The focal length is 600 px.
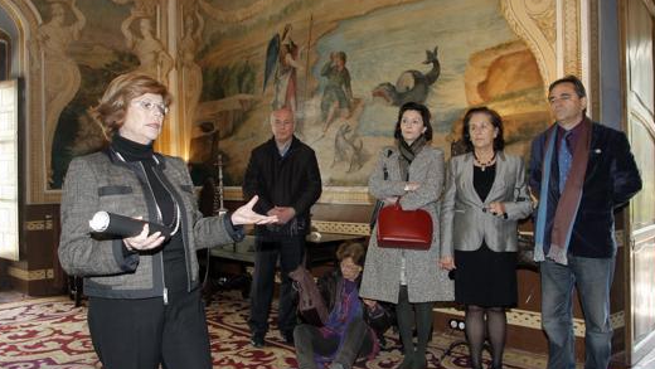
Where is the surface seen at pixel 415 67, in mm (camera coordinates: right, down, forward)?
(779, -1044, 5395)

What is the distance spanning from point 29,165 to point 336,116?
4.11 m

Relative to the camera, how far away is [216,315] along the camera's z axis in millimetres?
6002

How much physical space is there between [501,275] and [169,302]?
2.20 meters

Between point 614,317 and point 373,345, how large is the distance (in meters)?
1.75

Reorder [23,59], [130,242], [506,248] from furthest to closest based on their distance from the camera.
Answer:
[23,59]
[506,248]
[130,242]

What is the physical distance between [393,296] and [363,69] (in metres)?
2.71

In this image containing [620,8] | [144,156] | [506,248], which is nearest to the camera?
[144,156]

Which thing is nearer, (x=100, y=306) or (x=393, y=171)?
(x=100, y=306)

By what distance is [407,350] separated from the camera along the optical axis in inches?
157

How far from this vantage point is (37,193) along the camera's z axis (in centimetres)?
752

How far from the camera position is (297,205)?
4.65m

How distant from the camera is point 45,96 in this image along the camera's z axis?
24.9 ft

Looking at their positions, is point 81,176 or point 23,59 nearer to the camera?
point 81,176

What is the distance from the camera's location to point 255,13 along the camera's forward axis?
7.15 metres

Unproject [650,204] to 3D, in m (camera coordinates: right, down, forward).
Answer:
(2.53, 0.16, 4.80)

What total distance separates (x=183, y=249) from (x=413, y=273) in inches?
77.0

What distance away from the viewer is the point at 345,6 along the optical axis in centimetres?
599

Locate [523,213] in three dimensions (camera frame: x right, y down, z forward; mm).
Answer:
(1139, 168, 3547)

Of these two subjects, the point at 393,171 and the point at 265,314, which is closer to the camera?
the point at 393,171

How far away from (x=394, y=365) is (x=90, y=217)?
2.88 metres

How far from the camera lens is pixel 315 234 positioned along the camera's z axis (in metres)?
5.56

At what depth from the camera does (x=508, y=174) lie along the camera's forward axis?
3.64 m
